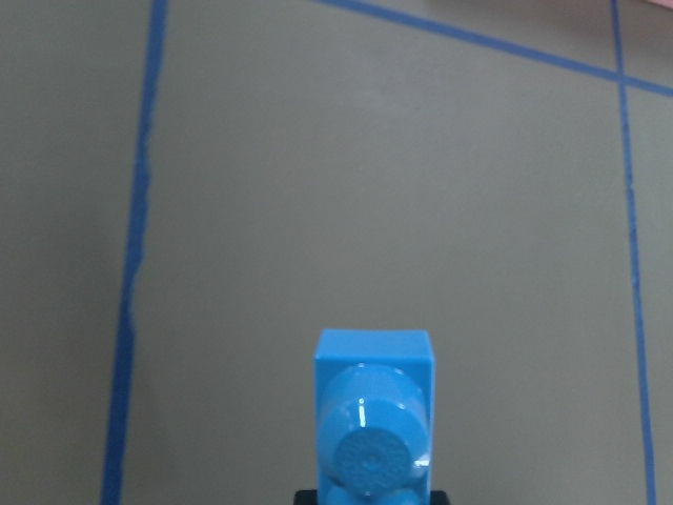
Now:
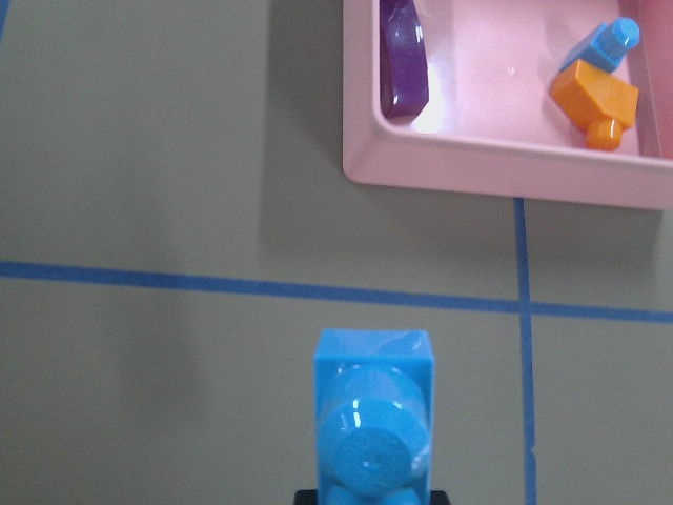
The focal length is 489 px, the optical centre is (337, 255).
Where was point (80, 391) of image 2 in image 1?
[315, 53]
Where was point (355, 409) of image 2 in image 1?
moved
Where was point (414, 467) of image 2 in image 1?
moved
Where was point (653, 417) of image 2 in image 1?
out of view
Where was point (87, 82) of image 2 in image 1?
out of view
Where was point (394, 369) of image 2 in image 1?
moved
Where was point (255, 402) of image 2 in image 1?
[448, 84]
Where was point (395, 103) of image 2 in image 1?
out of view
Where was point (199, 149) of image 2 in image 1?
out of view
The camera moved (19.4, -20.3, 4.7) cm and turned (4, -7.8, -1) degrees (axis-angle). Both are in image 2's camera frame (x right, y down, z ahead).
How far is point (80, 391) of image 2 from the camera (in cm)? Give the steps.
Match in image 1: (315, 53)
Lens distortion: small
Corrected for the turn = (315, 53) rotated by (-4, 7.8, 1) degrees = (385, 92)
Parallax in x = 385 - 80 = 305 px
Pixels from centre = 385 - 337 = 48 px
Depth = (focal length · move right - pixels from centre · move ahead) / parallax = (489 · 19.4 - 48 · 4.7) / 305 = (9486.6 - 225.6) / 305 = 9261 / 305 = 30.4 cm
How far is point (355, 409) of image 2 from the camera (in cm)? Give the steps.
Match in image 1: it moved, so can't triangulate
Estimated depth ≈ 12.9 cm
